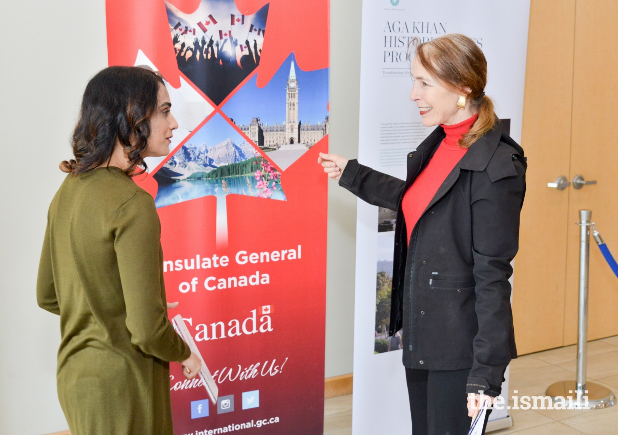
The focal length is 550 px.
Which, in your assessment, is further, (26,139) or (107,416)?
(26,139)

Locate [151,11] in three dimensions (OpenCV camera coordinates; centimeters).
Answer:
(-58, -76, 205)

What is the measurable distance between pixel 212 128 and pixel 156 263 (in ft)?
3.39

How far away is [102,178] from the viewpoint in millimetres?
1286

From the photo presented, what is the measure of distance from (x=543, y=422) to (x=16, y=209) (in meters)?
2.84

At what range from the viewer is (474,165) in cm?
153

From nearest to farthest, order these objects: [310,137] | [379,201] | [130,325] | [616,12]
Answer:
[130,325] → [379,201] → [310,137] → [616,12]

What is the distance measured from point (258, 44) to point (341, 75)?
2.84ft

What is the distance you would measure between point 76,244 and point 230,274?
3.61 ft

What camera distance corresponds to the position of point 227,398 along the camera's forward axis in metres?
2.41

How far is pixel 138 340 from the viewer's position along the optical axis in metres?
1.29

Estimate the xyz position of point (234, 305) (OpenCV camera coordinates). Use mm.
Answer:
(-319, 377, 2369)

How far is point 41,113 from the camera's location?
2.36 metres

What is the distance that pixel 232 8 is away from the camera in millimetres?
2188

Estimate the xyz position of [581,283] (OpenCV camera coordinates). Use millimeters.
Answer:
(1572, 383, 3174)

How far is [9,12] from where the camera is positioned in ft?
7.33

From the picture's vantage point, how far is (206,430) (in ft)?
7.83

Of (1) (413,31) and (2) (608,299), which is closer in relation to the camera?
(1) (413,31)

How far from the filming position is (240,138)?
2.29m

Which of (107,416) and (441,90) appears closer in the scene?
(107,416)

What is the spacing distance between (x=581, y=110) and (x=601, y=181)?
54 cm

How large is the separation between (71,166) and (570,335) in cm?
381

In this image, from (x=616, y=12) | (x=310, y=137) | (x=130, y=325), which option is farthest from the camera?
(x=616, y=12)
